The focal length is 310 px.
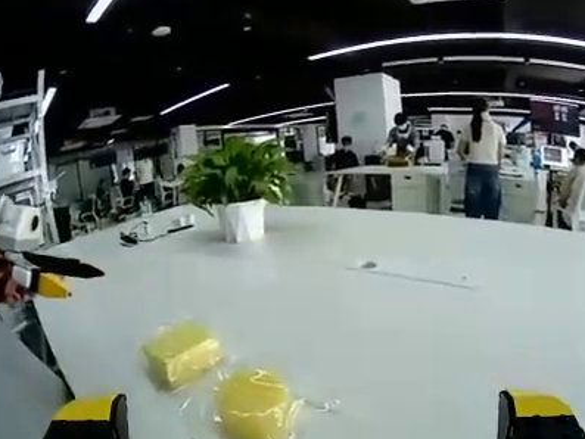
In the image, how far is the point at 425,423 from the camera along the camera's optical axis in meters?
0.24

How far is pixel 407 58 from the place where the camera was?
4.40m

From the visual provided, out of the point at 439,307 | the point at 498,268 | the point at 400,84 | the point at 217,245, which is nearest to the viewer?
the point at 439,307

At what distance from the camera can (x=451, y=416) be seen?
0.773 ft

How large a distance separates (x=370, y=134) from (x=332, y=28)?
2.04m

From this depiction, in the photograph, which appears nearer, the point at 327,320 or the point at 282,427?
the point at 282,427

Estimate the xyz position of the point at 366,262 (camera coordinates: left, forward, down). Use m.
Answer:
(-0.172, 0.710, 0.100)

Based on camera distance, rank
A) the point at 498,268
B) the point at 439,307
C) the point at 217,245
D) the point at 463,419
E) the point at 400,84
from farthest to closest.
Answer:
1. the point at 400,84
2. the point at 217,245
3. the point at 498,268
4. the point at 439,307
5. the point at 463,419

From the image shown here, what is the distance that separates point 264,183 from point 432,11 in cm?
349.5

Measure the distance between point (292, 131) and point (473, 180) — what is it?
3.95 meters

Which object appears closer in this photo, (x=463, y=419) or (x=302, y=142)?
(x=463, y=419)

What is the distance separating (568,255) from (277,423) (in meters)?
0.87

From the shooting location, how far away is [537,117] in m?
2.25

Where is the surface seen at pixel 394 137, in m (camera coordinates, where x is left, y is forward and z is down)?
(-1.378, 4.053, -1.164)

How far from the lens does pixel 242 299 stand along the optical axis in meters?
0.57

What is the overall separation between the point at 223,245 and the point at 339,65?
4.85m

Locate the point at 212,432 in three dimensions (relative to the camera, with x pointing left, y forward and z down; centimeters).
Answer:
(8.6, 25.5, 21.3)

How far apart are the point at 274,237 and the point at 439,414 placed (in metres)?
0.82

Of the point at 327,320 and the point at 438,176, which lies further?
the point at 438,176

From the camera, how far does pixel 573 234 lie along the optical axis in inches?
30.70

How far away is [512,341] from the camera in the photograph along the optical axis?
0.33 m

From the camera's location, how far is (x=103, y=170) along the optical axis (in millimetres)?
5178

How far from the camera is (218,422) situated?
10.64 inches
